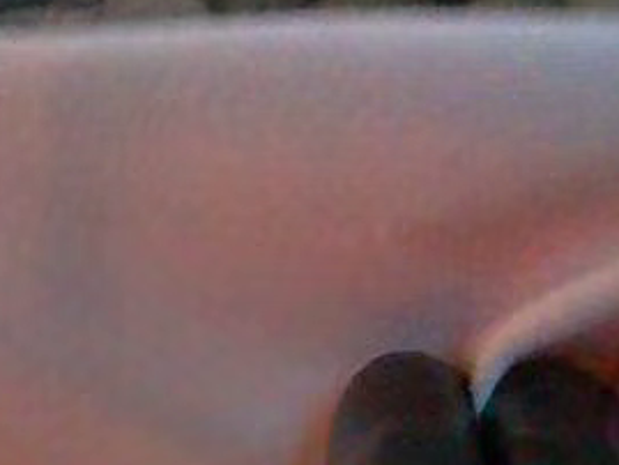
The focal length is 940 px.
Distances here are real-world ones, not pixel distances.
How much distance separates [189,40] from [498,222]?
34 mm

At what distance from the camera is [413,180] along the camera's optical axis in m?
0.090

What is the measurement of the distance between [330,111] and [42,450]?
54mm

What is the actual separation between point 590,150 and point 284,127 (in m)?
0.030

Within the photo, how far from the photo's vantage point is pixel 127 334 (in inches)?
4.21

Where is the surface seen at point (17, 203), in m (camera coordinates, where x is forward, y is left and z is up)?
(0.106, 0.031, 0.003)

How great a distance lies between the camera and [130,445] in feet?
0.360

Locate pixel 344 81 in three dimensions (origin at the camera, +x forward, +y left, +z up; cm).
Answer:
(9.0, -0.3, 1.4)

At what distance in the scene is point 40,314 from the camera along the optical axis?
0.357ft

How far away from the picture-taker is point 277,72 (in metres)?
0.092

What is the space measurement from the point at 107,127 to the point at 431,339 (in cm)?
4.0

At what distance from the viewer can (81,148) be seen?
10.2 cm

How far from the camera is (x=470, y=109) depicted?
8.6cm

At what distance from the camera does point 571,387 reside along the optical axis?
0.278 feet

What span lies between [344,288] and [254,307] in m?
0.011

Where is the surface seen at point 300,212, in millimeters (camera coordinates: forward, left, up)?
(96, 1, 2)

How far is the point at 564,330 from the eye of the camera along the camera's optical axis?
0.087 m
